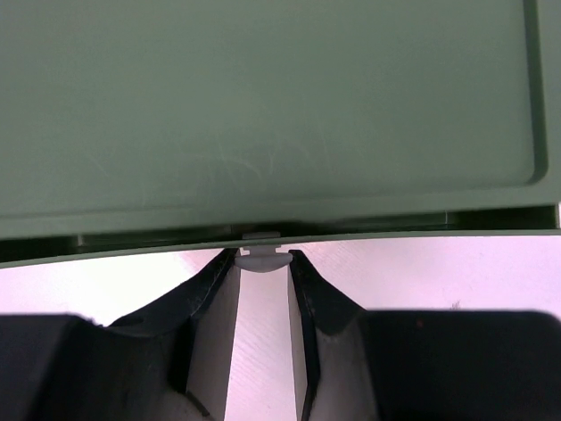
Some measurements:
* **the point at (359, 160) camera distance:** 10 cm
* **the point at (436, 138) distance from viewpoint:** 10 cm
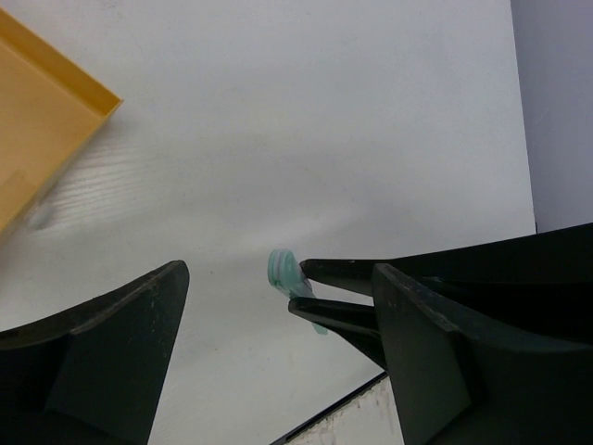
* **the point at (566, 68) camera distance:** 59 cm
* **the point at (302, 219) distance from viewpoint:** 38 cm
